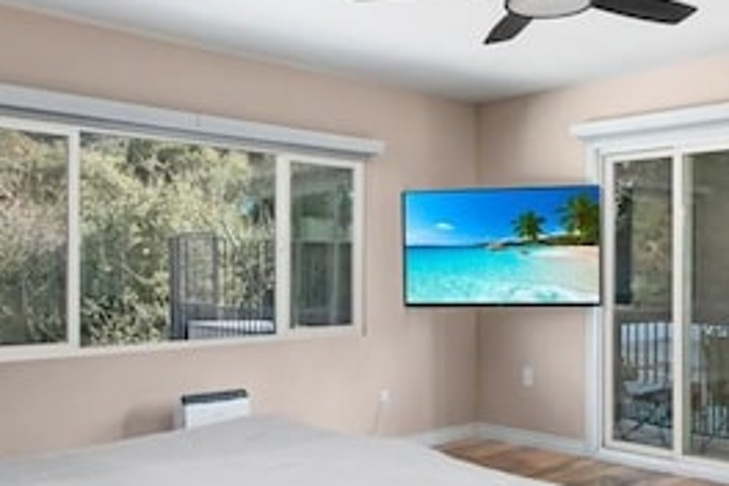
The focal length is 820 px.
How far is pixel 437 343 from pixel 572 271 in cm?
126

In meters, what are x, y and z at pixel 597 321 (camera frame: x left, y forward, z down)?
(-1.54, 5.18, 0.52)

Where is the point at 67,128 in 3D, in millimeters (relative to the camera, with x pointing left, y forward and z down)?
(1383, 4312, -539)

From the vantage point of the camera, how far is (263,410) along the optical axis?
489cm

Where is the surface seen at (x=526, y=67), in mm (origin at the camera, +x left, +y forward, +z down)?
(-994, 4913, -1055)

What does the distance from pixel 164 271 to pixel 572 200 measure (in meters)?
2.37

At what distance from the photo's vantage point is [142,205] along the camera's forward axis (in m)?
4.59

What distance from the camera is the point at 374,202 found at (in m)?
5.43

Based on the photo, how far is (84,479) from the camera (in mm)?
2870

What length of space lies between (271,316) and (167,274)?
0.68 meters

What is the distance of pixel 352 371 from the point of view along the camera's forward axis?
5283 millimetres

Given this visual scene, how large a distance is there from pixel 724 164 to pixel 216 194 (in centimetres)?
292

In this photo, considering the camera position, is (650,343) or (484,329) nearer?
(650,343)

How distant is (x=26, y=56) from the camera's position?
4218mm

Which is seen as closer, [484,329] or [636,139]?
[636,139]

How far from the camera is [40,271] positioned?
4.26 m

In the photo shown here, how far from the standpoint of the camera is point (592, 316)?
5.20 meters

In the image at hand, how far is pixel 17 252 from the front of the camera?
4206 millimetres

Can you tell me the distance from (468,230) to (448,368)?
118 centimetres

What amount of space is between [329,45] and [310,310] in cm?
162

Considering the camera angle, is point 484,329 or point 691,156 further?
point 484,329
